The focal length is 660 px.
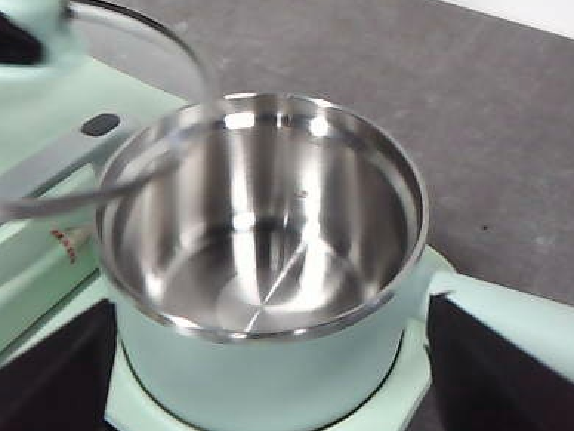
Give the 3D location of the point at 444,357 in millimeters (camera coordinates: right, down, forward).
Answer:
(26, 23, 114)

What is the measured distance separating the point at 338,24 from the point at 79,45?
0.472 meters

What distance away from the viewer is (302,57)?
25.42 inches

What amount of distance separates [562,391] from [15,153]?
379mm

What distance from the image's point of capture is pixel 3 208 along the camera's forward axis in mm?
288

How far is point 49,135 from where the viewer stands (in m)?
0.416

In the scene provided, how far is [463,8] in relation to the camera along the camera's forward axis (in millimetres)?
714

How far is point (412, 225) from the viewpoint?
12.05 inches

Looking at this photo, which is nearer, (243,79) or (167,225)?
(167,225)

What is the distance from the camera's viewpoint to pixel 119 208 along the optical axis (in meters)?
0.324

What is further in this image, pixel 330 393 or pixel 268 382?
pixel 330 393

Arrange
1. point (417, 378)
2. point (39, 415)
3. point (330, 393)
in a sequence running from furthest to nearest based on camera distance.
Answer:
point (417, 378) → point (330, 393) → point (39, 415)

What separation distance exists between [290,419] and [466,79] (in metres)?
0.414

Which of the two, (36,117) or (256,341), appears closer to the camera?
(256,341)

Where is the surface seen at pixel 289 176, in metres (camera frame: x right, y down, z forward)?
(0.001, -0.022, 0.377)

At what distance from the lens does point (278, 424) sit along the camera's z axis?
31.2 centimetres

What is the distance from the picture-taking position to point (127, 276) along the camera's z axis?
0.328 meters

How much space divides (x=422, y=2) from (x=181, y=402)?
55.6 cm

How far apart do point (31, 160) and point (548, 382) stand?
0.305 m

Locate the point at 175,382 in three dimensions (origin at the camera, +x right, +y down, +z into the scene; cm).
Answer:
(-5.0, 7.4, 30.2)

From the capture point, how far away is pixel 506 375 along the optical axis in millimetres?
94

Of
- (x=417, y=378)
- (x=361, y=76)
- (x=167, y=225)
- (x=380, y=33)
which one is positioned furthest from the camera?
(x=380, y=33)

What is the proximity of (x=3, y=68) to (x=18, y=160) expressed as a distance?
0.172m
